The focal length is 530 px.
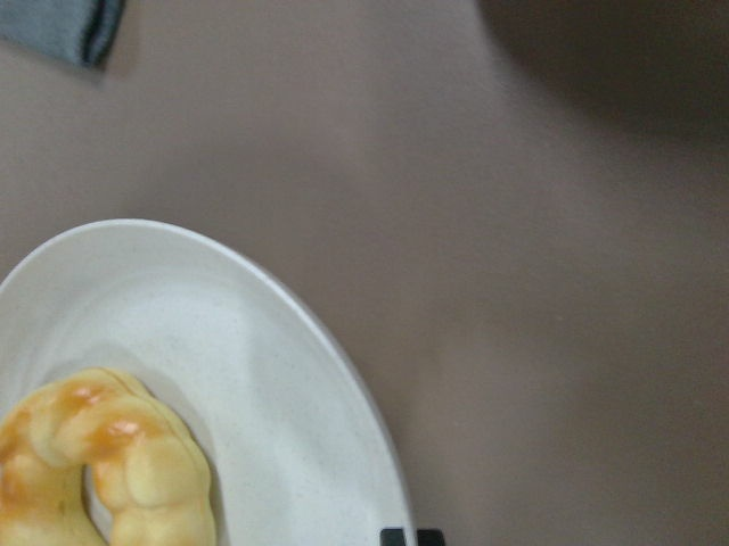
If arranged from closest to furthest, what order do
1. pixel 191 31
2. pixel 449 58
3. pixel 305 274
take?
pixel 449 58
pixel 305 274
pixel 191 31

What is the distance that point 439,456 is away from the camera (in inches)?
9.91

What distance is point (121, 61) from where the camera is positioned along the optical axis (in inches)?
12.35

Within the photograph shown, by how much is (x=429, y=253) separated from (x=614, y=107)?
0.328 feet

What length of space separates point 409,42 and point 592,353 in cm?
16.5

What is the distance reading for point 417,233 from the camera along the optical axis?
0.836ft

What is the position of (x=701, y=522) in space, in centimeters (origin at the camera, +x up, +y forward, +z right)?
(-10.4, 21.6, 13.8)

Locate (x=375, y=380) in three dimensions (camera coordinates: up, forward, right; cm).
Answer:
(-5.4, 25.8, 0.5)

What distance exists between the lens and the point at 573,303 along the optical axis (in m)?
0.231

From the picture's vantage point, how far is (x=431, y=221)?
252mm

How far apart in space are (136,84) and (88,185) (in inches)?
2.75

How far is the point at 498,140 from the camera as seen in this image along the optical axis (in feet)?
0.779

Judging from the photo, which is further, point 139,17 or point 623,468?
point 139,17

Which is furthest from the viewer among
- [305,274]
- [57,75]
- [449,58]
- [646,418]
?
[57,75]

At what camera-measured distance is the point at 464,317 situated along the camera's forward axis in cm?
24.8

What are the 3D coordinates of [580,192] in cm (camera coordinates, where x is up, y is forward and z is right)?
(3.4, 22.7, 9.2)

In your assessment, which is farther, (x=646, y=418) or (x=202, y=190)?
(x=202, y=190)

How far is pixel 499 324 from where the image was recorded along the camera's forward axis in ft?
0.796

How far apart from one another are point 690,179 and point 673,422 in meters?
0.100

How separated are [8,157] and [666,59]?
0.388 metres

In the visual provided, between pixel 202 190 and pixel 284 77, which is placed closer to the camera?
pixel 284 77

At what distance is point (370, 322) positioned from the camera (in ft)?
0.862

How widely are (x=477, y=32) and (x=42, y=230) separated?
0.953 feet
